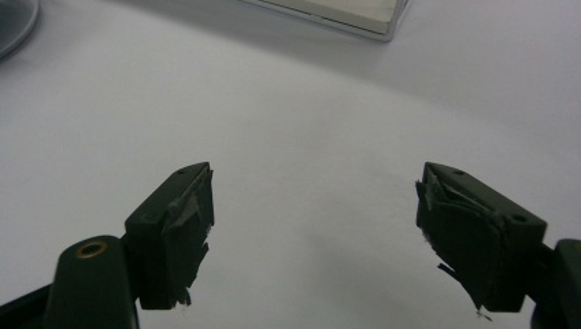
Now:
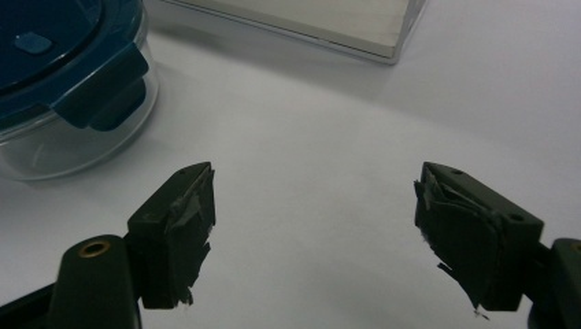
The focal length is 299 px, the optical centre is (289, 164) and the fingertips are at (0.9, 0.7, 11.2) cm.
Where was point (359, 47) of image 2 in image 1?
[353, 23]
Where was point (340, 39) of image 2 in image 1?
[333, 14]
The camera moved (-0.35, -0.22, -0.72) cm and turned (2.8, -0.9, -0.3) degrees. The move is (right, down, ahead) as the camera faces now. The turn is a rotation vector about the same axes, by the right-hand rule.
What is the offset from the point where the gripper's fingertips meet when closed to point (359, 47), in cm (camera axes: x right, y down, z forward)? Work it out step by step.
In image 1: (353, 23)
Lens distortion: small
With the camera's turn undone = (353, 23) rotated by (-2.8, 0.9, 0.3) degrees = (357, 40)
Disparity in y = 40 − 47 = -7 px, too small to triangulate
Estimated depth ≈ 23.1 cm
Right of the camera = (x − centre x) × depth ÷ focal length = (359 − 289) × 23.1 ÷ 299 = 5.4 cm
Down from the camera = (y − centre y) × depth ÷ focal length = (47 − 164) × 23.1 ÷ 299 = -9.0 cm
Offset = (right, down, depth) − fingertips = (5.4, -9.0, 23.1) − (0.9, 0.7, 11.2) = (4.5, -9.7, 11.9) cm
Between the fingers? no
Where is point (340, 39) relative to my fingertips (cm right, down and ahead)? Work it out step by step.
In image 1: (333, 14)
Lens distortion: small
With the camera's turn undone = (333, 14) rotated by (-2.8, 0.9, 0.3) degrees = (337, 32)
Disparity in y = 32 − 39 = -7 px, too small to triangulate
Estimated depth ≈ 23.4 cm
Right of the camera = (x − centre x) × depth ÷ focal length = (340 − 289) × 23.4 ÷ 299 = 4.0 cm
Down from the camera = (y − centre y) × depth ÷ focal length = (39 − 164) × 23.4 ÷ 299 = -9.8 cm
Offset = (right, down, depth) − fingertips = (4.0, -9.8, 23.4) − (0.9, 0.7, 11.2) = (3.1, -10.5, 12.2) cm
Between the fingers? no
